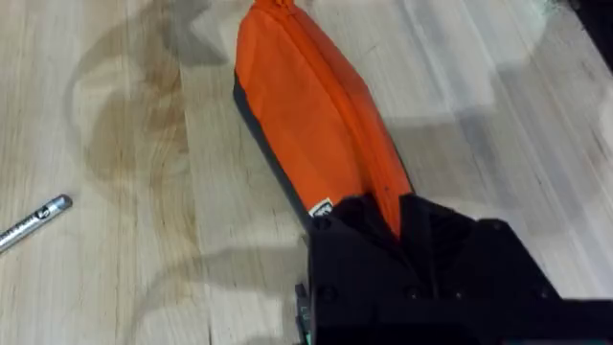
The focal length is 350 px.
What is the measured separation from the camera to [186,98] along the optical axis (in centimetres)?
31.3

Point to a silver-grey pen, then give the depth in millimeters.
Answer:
[35, 220], 271 millimeters

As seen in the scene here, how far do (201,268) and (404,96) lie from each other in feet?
0.730

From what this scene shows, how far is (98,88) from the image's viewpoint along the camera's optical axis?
31.9cm

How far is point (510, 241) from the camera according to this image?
0.447 feet

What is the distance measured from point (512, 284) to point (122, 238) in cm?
26.3

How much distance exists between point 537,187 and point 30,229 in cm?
40.1

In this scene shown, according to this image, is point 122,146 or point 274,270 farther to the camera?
point 122,146

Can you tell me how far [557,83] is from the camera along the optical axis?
309 millimetres

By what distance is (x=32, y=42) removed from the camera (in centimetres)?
33.9

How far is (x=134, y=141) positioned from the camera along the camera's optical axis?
30.0cm

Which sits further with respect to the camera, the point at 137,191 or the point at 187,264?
the point at 137,191

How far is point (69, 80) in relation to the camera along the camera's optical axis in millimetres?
323

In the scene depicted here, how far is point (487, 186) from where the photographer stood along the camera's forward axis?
279mm

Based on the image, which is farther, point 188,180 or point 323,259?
point 188,180

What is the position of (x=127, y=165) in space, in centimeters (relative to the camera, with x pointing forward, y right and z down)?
(29.3, -14.8, -0.9)

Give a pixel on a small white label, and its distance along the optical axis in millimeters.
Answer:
(321, 206), 224 millimeters

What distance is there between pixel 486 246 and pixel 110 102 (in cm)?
31.7

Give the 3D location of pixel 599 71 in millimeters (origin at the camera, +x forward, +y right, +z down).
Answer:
(313, 265, -94)
